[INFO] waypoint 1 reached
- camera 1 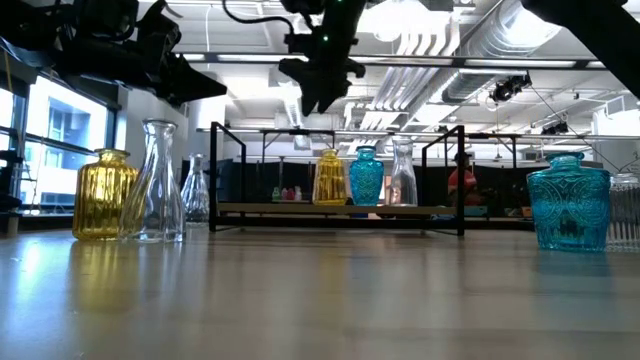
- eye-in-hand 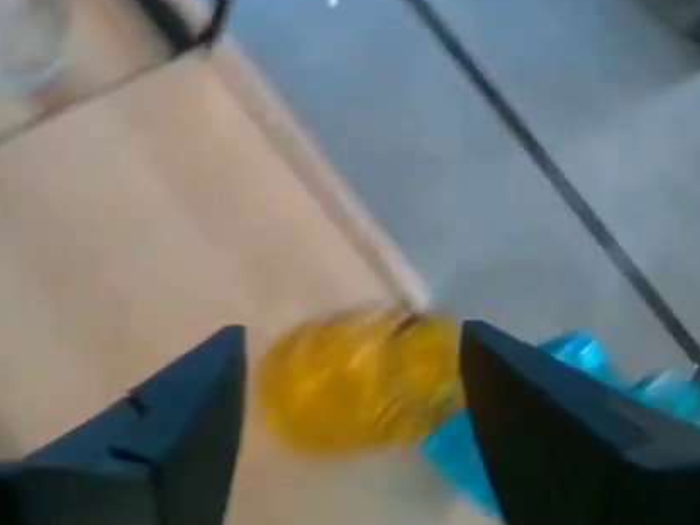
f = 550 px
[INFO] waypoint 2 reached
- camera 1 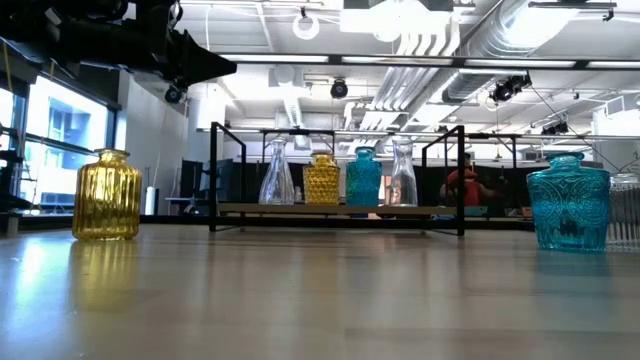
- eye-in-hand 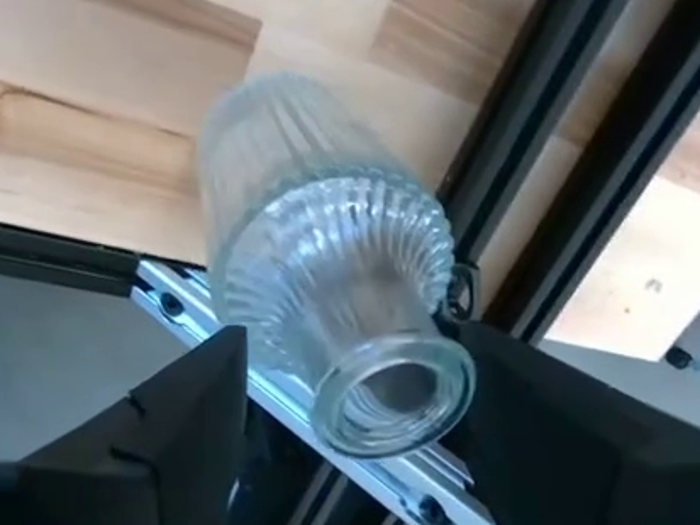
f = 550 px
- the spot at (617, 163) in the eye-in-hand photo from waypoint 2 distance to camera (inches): 9
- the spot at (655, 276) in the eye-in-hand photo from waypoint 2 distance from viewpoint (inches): 12
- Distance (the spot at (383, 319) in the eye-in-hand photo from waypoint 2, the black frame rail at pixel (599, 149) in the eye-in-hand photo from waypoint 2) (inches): 7
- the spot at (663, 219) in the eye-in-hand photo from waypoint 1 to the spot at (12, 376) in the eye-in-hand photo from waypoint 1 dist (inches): 83
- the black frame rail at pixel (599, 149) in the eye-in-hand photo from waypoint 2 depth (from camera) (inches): 9
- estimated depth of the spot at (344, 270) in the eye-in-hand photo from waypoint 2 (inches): 5
